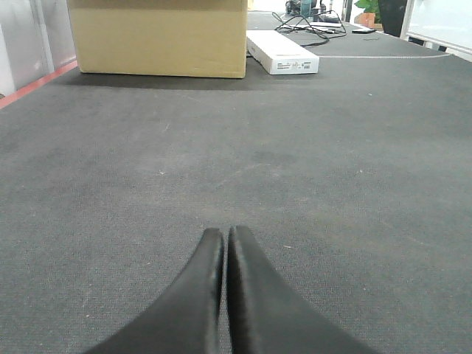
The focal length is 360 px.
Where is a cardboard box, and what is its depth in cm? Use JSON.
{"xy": [144, 37], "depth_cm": 94.6}
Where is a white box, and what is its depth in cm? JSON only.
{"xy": [277, 53], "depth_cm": 106.9}
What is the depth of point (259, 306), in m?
0.07
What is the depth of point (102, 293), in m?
0.31
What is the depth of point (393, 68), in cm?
112.3
